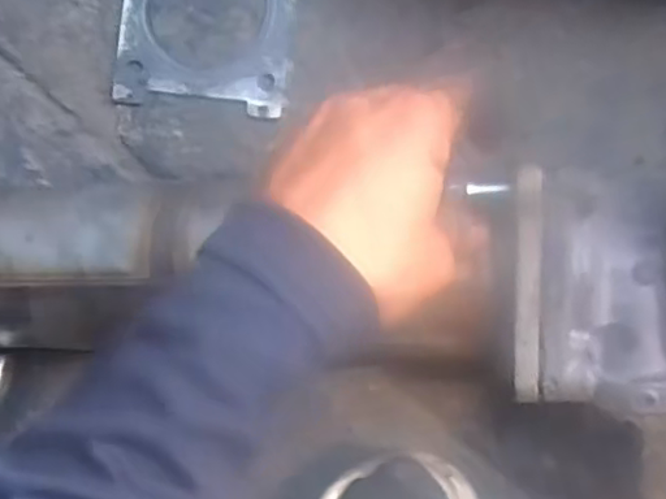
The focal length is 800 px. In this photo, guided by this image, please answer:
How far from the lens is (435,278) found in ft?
0.873

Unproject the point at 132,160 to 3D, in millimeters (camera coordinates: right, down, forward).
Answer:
(-121, -53, 483)

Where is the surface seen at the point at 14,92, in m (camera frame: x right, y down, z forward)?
(-0.192, -0.094, 0.485)

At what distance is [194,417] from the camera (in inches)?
8.87

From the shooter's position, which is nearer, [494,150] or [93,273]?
[93,273]

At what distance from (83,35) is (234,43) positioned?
9.4 cm

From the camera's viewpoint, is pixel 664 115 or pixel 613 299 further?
pixel 664 115

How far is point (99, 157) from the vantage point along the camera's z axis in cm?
48.3

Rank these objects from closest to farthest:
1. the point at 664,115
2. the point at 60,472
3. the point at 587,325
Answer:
the point at 60,472 < the point at 587,325 < the point at 664,115

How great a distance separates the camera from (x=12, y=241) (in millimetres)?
389

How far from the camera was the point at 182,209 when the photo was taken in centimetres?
38.2

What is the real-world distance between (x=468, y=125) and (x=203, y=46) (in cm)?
15.9

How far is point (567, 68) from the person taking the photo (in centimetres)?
46.2

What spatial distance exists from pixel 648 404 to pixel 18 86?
0.389 meters

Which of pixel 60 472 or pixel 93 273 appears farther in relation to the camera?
pixel 93 273

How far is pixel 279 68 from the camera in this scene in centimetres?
46.9

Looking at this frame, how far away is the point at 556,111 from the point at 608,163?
0.134 feet

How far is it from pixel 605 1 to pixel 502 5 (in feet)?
0.179

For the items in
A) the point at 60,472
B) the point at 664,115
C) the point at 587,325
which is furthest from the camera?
the point at 664,115

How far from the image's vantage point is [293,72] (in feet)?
1.536

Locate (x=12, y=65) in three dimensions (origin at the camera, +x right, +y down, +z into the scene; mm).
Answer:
(-194, -110, 485)

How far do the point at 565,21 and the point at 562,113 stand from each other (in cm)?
5.0

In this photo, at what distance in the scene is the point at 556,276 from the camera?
1.104ft
